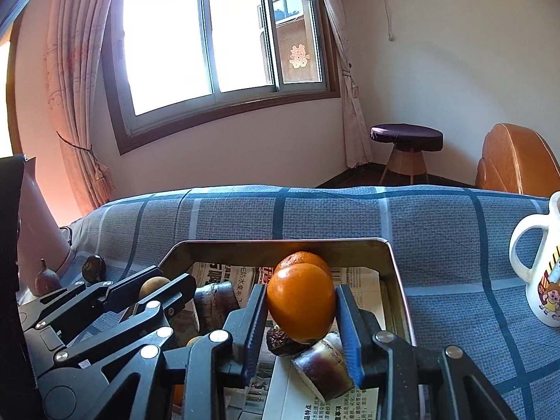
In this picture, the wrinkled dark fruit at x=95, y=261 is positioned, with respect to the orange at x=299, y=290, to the left.
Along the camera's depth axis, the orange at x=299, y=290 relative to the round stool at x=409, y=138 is closer.
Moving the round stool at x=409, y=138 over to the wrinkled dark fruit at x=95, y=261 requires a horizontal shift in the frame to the left.
